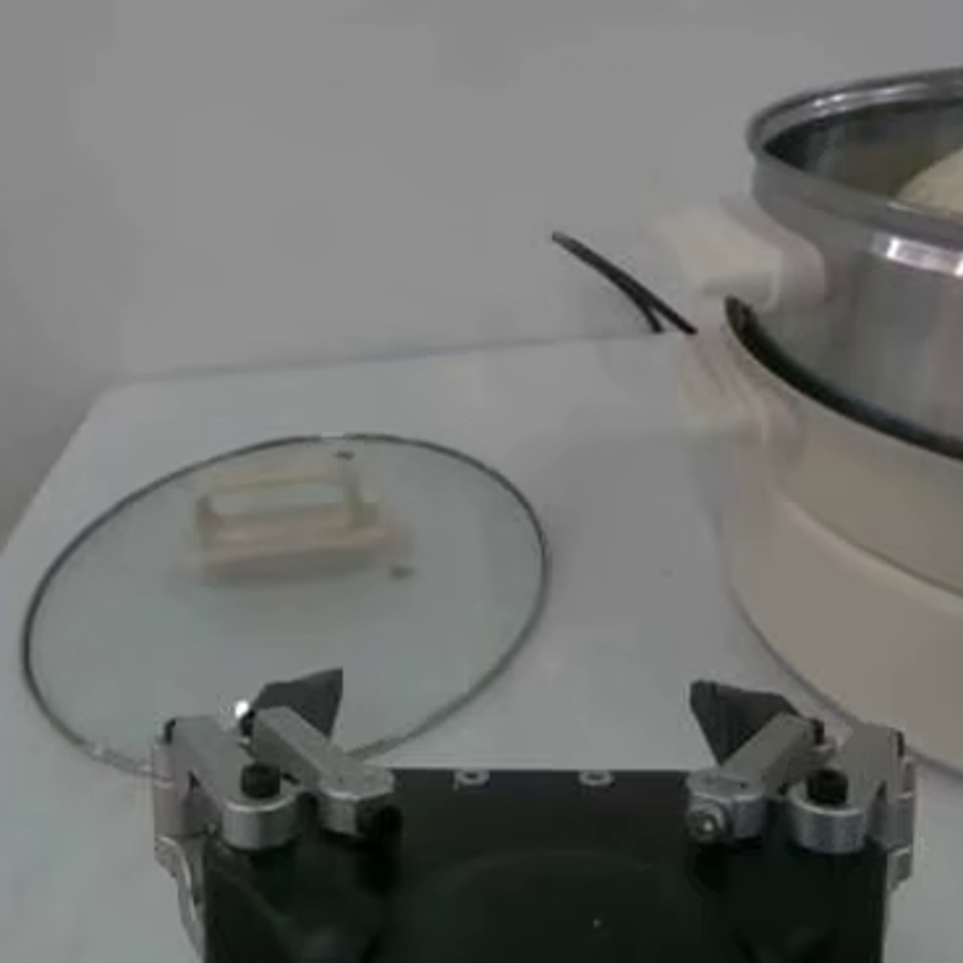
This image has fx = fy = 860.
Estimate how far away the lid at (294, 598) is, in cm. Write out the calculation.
Real size ≈ 27.1 cm
Opposite edges: (22, 625), (545, 574)
Size in the image = sqrt((545 - 22)^2 + (625 - 574)^2) = 525 px
Distance from the camera = focal length * real size / size in the image = 860 * 27.1 / 525 = 44.4 cm
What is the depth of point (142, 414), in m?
0.63
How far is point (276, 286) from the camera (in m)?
0.64
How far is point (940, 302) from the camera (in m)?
0.25
